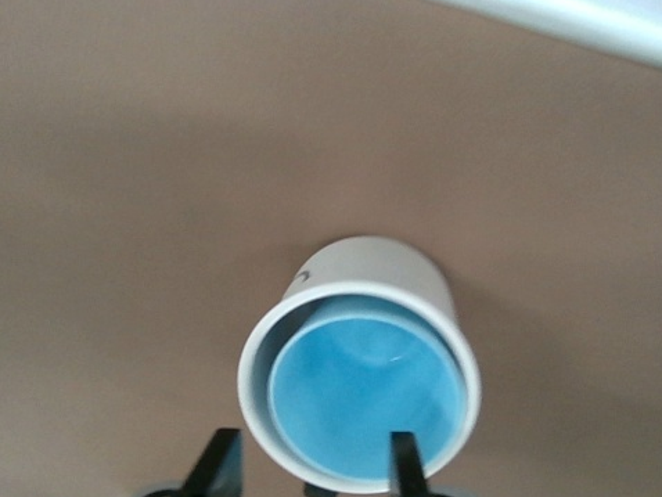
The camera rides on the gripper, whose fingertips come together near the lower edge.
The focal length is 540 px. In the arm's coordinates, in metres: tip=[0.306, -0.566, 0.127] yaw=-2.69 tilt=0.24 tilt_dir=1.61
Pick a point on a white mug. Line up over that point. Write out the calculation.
White mug: at (371, 296)
Where the gripper would land: (346, 338)
Gap right in the picture ≈ 0.015 m
Gap up in the picture ≈ 0.040 m
Picture right, in the arm's axes = (cos(yaw), sin(yaw)) = (cos(-2.69), sin(-2.69)) = (-0.900, -0.436)
Picture up, in the arm's axes = (-sin(yaw), cos(yaw)) = (0.436, -0.900)
Move = gap right × picture right + gap up × picture up = 0.015 × (-0.900, -0.436) + 0.040 × (0.436, -0.900) = (0.004, -0.043) m
Goal = tip + move = (0.306, -0.566) + (0.004, -0.043) = (0.310, -0.609) m
Distance to move = √(0.004² + (-0.043)²) = 0.043 m
Lined up to begin with (within 0.02 m)? 0.043 ≥ 0.02, so no
